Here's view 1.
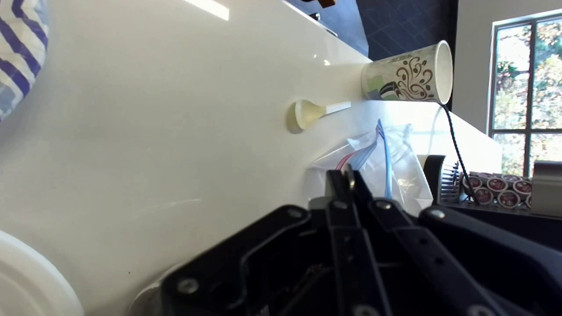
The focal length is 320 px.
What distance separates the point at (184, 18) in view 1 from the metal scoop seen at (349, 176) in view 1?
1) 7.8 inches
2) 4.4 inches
1
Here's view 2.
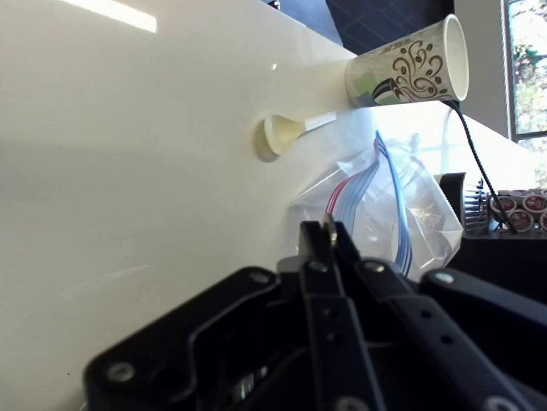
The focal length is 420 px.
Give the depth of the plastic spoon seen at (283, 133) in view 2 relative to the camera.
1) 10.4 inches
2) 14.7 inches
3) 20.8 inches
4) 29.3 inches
2
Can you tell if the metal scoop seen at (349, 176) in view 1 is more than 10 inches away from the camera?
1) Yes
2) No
2
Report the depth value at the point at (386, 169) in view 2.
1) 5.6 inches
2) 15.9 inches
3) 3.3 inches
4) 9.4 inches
2
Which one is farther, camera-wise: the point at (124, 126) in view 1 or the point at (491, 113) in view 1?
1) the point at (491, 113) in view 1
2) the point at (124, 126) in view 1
1
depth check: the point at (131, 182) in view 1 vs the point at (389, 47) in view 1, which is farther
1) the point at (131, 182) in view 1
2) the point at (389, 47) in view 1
2
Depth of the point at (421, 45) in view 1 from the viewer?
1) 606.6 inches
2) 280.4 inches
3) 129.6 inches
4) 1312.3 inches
3
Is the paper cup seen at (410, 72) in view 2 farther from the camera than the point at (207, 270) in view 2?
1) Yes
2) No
1
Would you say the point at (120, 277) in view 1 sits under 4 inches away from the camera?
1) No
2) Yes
1
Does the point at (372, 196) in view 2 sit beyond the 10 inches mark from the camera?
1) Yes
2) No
1
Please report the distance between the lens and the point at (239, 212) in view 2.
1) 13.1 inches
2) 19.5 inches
1
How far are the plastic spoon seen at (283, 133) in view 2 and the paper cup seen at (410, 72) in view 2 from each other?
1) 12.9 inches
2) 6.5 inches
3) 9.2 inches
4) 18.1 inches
2
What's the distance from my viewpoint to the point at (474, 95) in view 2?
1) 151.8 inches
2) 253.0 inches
1
